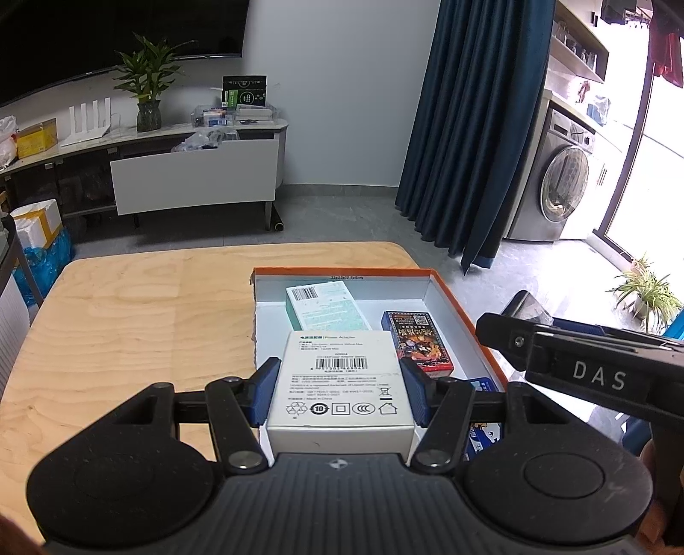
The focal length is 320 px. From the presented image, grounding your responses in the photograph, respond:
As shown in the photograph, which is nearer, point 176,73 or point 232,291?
point 232,291

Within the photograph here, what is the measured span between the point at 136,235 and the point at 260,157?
637 millimetres

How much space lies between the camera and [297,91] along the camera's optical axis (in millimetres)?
1248

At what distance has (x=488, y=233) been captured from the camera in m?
1.06

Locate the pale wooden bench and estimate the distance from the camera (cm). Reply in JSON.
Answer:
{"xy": [128, 320], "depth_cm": 31.4}

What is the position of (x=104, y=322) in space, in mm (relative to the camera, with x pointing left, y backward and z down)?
(280, -302, 37)

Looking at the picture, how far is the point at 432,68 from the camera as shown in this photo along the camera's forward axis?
1181 mm

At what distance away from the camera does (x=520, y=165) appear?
974 mm

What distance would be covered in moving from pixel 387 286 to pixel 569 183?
172.8 cm

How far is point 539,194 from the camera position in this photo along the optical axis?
142.8 centimetres

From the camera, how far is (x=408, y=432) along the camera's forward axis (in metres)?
0.10

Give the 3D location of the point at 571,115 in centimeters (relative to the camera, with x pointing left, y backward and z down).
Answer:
(-123.7, -117.3, -94.3)

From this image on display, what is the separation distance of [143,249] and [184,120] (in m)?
0.61

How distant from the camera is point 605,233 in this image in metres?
1.87

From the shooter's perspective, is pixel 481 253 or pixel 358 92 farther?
pixel 358 92

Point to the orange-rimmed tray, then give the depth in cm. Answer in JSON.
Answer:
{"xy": [443, 310], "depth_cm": 37.2}

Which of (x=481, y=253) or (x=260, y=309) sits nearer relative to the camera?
(x=260, y=309)

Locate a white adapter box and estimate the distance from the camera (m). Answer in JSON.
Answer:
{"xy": [340, 380], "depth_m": 0.117}

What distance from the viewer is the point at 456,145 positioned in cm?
115.3

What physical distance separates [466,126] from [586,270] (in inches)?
48.80
